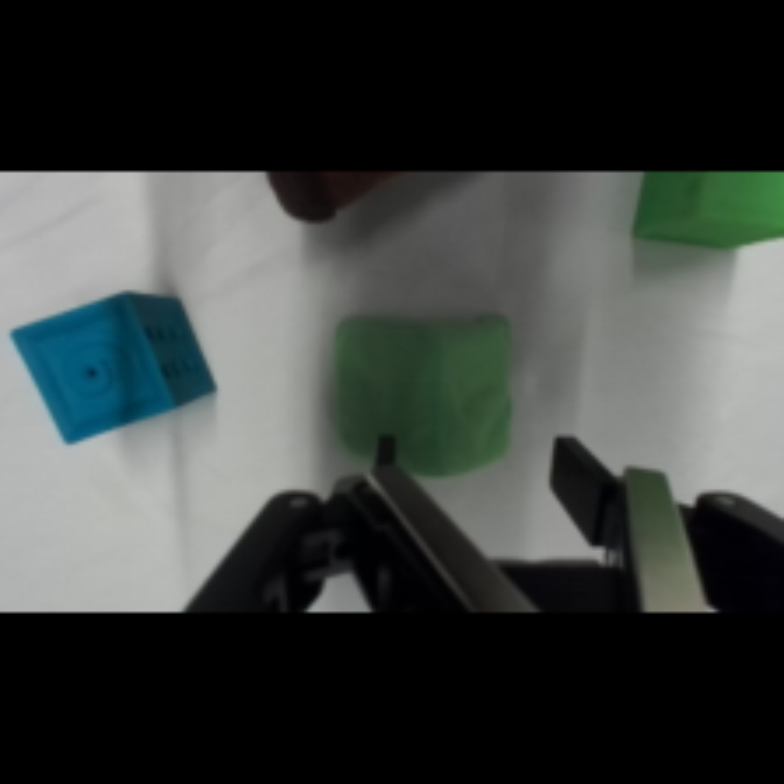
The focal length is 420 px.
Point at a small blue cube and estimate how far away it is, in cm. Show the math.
Location: (110, 362)
Edge pixels: (94, 305), (133, 421)
Size in the image = √((133 − 94)² + (421 − 305)²) = 122 px
Real size ≈ 5.5 cm
Depth = focal length × real size ÷ size in the image = 420 × 5.5 ÷ 122 = 18.9 cm
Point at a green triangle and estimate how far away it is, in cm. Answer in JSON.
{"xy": [425, 390], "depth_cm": 21.3}
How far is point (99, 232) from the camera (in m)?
0.229
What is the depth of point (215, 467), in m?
0.257
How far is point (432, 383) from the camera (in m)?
0.211
